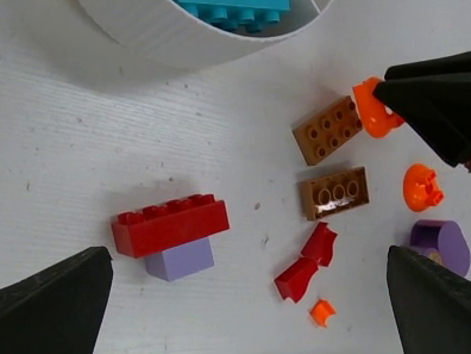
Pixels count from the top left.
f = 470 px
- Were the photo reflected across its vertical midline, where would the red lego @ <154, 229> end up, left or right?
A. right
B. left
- A
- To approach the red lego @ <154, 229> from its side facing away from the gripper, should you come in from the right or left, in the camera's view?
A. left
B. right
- A
